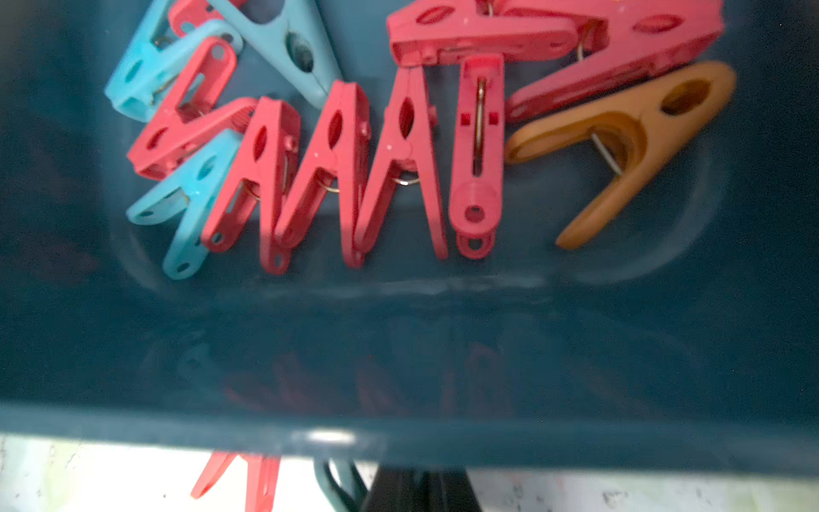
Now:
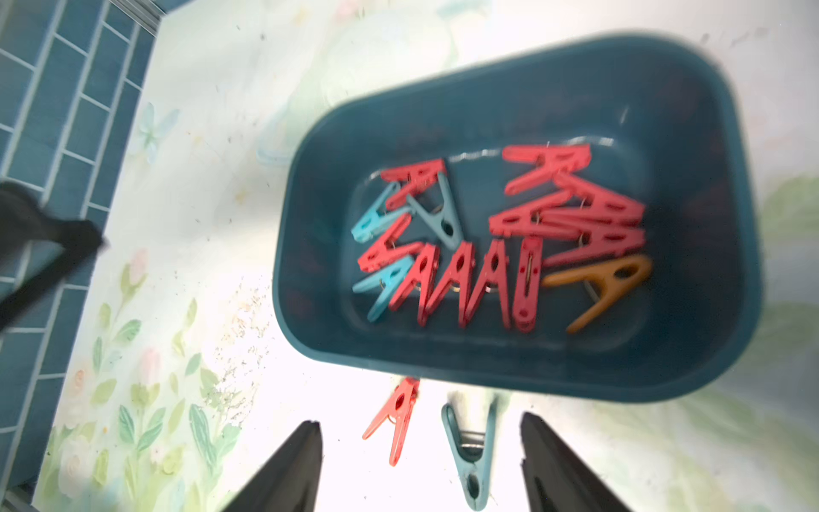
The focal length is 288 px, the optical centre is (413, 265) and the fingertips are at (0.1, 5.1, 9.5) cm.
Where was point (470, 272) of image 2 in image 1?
[359, 147]
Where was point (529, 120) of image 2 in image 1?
out of view
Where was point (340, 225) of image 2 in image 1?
[88, 88]
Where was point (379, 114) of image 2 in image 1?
out of view
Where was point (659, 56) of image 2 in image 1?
out of view
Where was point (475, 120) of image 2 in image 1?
out of view
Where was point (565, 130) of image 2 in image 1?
out of view
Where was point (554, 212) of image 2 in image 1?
out of view
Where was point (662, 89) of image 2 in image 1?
out of view
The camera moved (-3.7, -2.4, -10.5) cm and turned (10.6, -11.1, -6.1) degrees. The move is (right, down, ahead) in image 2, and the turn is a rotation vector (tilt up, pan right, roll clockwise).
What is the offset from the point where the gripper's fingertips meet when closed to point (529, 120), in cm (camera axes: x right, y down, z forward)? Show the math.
Match in image 1: out of view, so can't triangulate
Depth by eye ≈ 19.1 cm
Right of the camera ≈ 7.7 cm
Down from the camera ≈ -9.0 cm
Offset = (right, down, depth) − fingertips = (7.7, -9.0, 19.1) − (0.1, 5.1, 9.5) = (7.6, -14.1, 9.6) cm
Would the fingertips close on that exact spot? no
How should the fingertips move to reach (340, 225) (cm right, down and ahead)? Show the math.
Match in image 1: (88, 88)
Lens distortion: small
Corrected for the turn = (88, 88) rotated by (-10.6, 11.1, 6.1) degrees = (225, 153)
Shift in x = 225 − 340 = -115 px
Pixels from centre = 225 − 413 = -188 px
Depth = (focal length × move right − pixels from centre × move ahead) ÷ shift = (288 × (-3.7) − (-188) × (-10.5)) ÷ (-115) = (-1065.6 − 1974) ÷ (-115) = -3039.6 ÷ (-115) = 26.4 cm
Right of the camera ≈ -6.7 cm
Down from the camera ≈ -3.4 cm
Offset = (right, down, depth) − fingertips = (-6.7, -3.4, 26.4) − (0.1, 5.1, 9.5) = (-6.8, -8.5, 16.9) cm
Would the fingertips close on that exact spot? no
